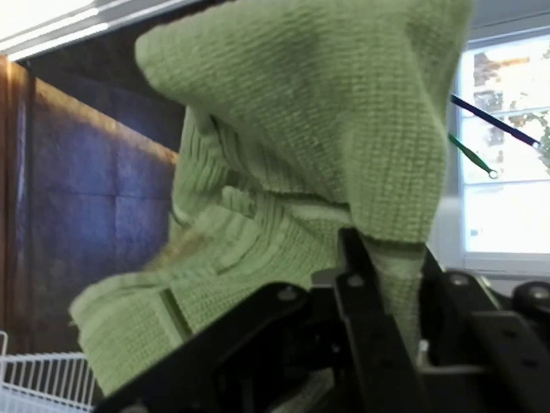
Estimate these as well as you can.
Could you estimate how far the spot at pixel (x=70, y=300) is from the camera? ~1.197 m
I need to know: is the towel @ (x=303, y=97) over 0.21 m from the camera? no
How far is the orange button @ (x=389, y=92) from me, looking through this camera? not in the image
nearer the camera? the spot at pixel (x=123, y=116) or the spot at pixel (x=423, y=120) the spot at pixel (x=423, y=120)
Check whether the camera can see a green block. no
